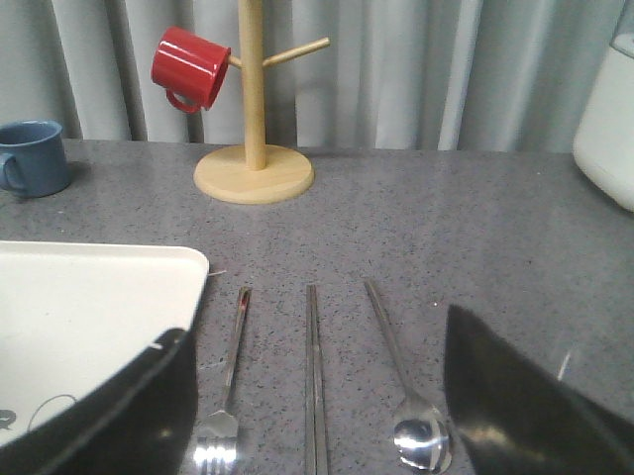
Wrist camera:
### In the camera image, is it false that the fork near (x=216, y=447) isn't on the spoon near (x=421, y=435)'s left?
Yes.

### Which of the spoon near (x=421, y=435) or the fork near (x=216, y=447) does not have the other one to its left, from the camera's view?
The fork.

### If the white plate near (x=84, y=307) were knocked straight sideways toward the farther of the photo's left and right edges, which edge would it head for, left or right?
Right.

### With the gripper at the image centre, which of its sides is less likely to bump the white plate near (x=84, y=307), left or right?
Right.

